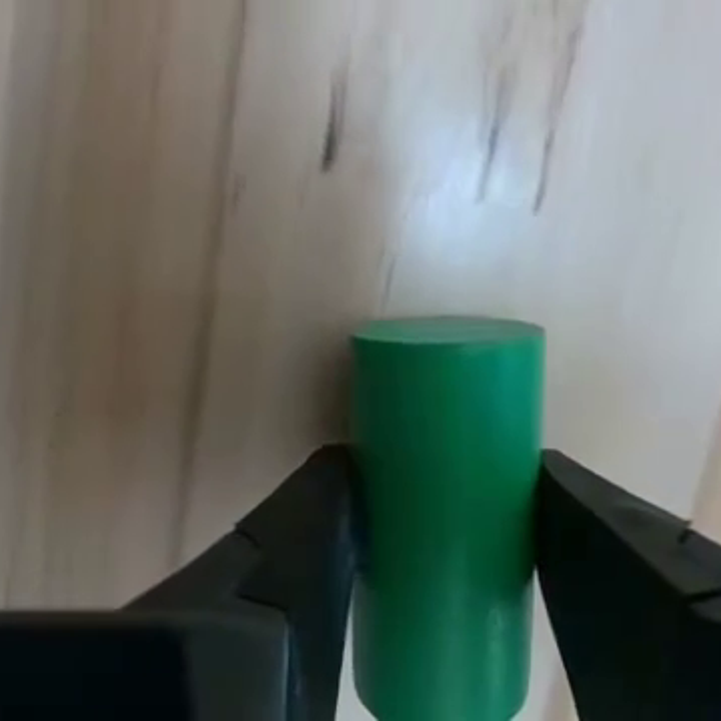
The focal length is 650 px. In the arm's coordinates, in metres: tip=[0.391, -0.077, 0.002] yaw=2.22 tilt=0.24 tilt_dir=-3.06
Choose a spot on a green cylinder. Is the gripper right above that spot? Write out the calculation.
Green cylinder: pixel (447, 371)
Going straight down, the gripper lands at: (448, 476)
Offset right in the image ≈ -0.004 m
Offset up in the image ≈ 0.021 m
Image right, in the arm's axes = (cos(yaw), sin(yaw)) = (cos(2.22), sin(2.22)) = (-0.605, 0.797)
Image up, in the arm's axes = (-sin(yaw), cos(yaw)) = (-0.797, -0.605)
Move = offset right × image right + offset up × image up = -0.004 × (-0.605, 0.797) + 0.021 × (-0.797, -0.605) = (-0.014, -0.016) m
New position = tip + move = (0.391, -0.077) + (-0.014, -0.016) = (0.377, -0.093) m
Length of the move = √((-0.014)² + (-0.016)²) = 0.021 m
Lined up (within 0.02 m)? 0.021 ≥ 0.02, so no
